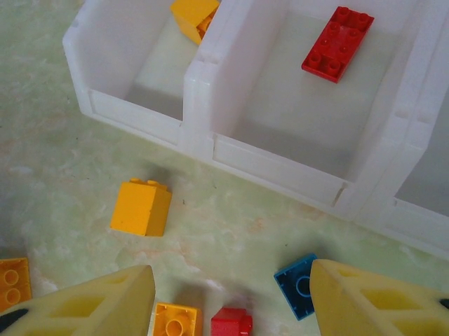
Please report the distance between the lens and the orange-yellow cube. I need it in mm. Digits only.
210
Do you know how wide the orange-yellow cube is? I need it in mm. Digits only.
42
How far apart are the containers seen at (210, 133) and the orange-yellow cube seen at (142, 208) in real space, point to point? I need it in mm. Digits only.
79
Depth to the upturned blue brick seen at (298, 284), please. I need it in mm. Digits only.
184
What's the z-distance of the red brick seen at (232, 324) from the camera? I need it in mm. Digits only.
176
